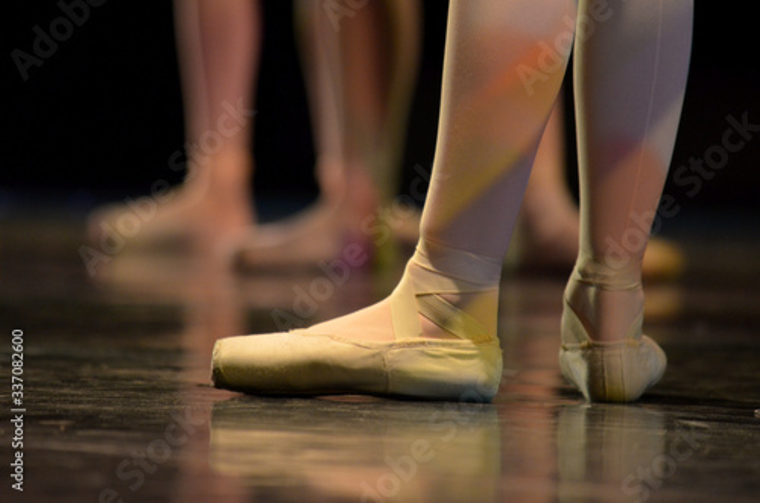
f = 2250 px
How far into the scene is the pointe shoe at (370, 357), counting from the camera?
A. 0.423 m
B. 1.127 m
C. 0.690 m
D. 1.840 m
D.
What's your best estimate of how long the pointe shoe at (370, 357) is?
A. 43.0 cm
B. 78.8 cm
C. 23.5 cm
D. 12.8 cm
C.
